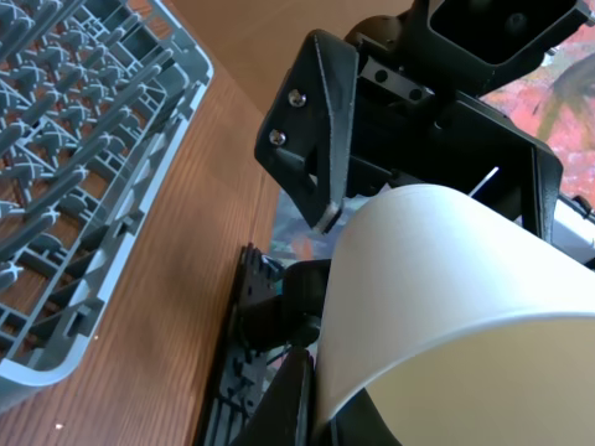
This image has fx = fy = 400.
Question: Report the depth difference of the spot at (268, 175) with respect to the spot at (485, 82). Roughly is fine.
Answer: ~61 cm.

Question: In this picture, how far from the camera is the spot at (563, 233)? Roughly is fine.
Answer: ~35 cm.

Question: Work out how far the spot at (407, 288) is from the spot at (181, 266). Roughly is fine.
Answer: ~47 cm.

